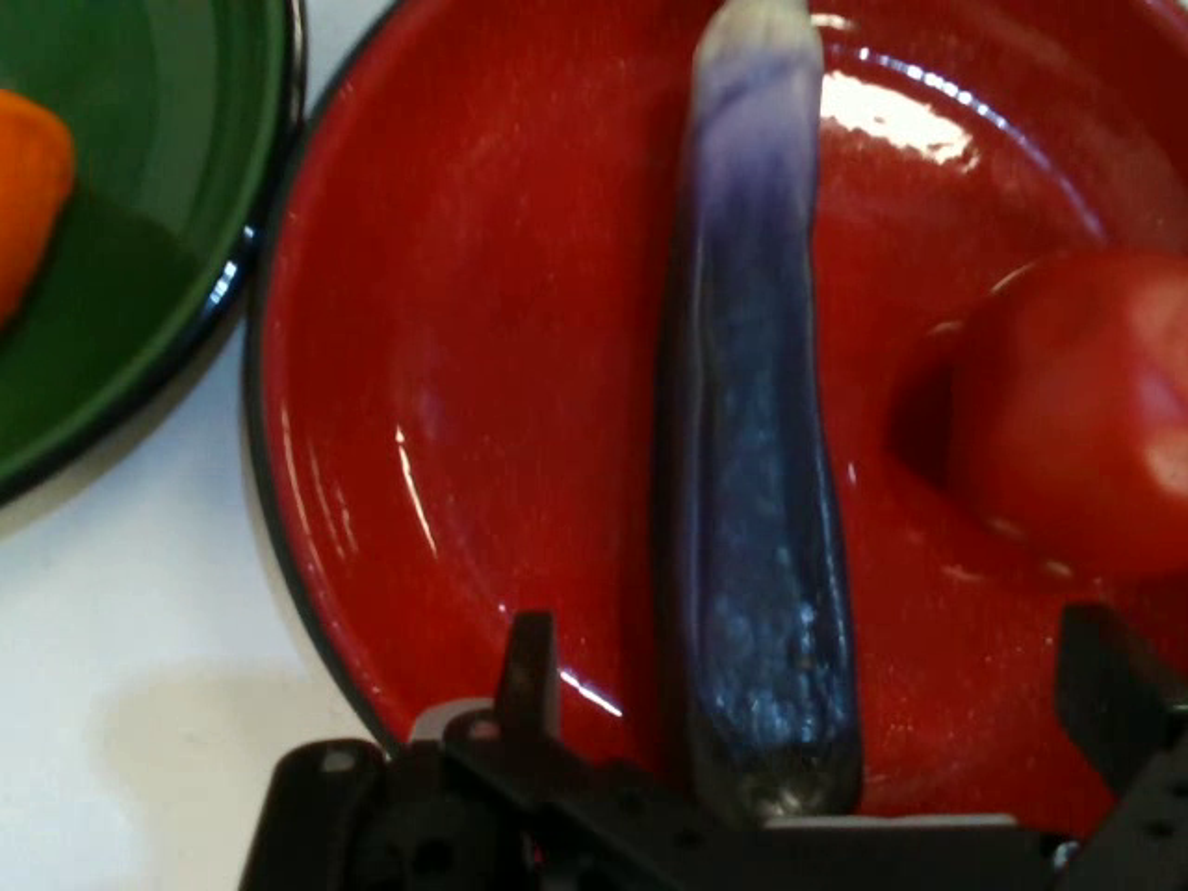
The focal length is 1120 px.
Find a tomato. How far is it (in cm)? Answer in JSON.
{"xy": [1075, 427], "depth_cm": 22.7}
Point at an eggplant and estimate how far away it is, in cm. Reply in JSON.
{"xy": [752, 466], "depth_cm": 23.0}
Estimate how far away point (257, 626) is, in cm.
25.0
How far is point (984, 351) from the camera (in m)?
0.244
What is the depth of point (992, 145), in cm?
28.6
